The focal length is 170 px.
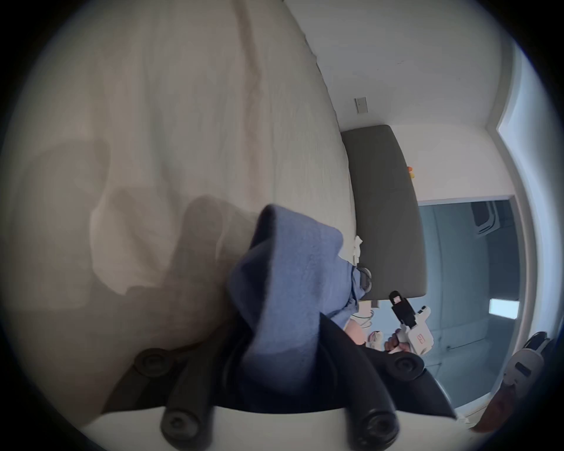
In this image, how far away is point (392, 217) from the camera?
99.4cm

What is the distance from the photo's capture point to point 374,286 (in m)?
0.934

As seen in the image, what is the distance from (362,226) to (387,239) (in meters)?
0.201

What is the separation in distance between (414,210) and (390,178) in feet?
1.003

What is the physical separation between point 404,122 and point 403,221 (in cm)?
104.0

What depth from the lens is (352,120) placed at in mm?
1265

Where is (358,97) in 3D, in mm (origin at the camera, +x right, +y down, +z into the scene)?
(633, -1070, 1027)

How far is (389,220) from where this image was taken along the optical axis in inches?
39.39

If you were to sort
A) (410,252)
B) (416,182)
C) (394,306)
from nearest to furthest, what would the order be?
(394,306), (410,252), (416,182)

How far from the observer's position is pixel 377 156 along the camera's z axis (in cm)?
115.6

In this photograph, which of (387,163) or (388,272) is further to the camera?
(387,163)

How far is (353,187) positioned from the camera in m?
1.189

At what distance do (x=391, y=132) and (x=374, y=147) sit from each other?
26.5cm

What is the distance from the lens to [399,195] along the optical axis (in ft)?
3.298

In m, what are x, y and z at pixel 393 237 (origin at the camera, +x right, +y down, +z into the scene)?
(0.744, 0.077, 0.961)

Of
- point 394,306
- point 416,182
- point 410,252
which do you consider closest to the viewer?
point 394,306

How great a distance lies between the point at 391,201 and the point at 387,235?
0.813 ft

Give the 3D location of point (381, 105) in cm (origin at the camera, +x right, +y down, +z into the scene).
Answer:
(86.1, -105.1, 103.4)

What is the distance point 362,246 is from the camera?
1045mm

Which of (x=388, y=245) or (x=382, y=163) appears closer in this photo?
(x=388, y=245)

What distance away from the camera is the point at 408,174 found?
100.4 centimetres

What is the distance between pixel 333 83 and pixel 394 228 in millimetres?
1177
